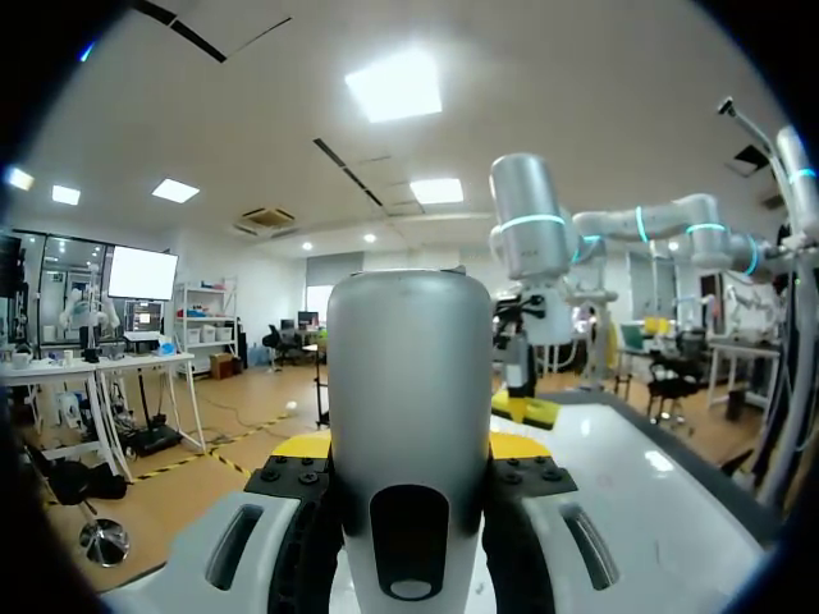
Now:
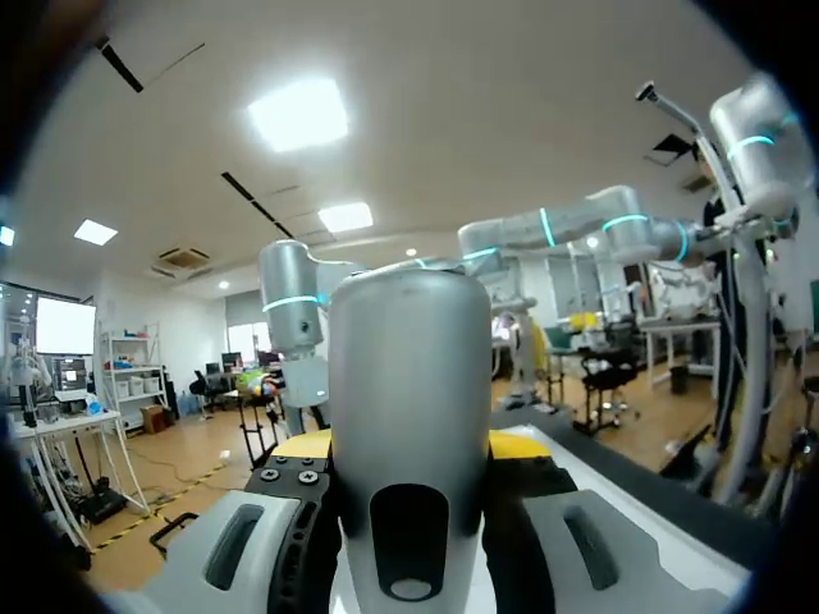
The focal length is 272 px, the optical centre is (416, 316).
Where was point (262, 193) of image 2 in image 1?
[355, 161]
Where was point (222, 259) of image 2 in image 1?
[307, 221]
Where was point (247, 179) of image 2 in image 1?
[339, 147]
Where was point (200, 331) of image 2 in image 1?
[279, 288]
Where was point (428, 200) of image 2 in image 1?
hidden
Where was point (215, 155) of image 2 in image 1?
[308, 123]
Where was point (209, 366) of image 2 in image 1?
[284, 322]
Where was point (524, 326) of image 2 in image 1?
[602, 320]
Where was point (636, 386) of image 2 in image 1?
[695, 402]
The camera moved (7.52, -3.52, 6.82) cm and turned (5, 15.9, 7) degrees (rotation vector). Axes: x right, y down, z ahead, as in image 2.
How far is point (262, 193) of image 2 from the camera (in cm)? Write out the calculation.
In image 1: (355, 161)
Lens distortion: too large to triangulate
Depth ≈ 221.9 cm
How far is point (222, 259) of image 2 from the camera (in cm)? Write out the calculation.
In image 1: (307, 221)
Lens distortion: too large to triangulate
Depth ≈ 342.4 cm
